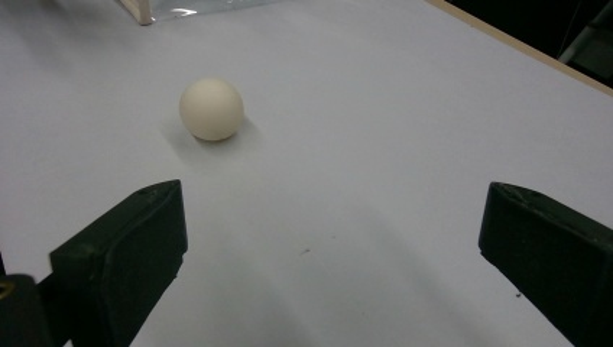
Measured in 3D, the distance from the spot at 550,242 to the white ping-pong ball at 211,109 is 16.8 centimetres.
In this image, the depth of the white ping-pong ball at 211,109 is roughly 18.5 centimetres.
From the look of it, the spot at 217,65 is 26.5 centimetres from the camera.
In camera coordinates, the spot at 437,129 has a depth of 25.3 centimetres.
The spot at 171,227 lies at roughly 8.0 centimetres from the camera.
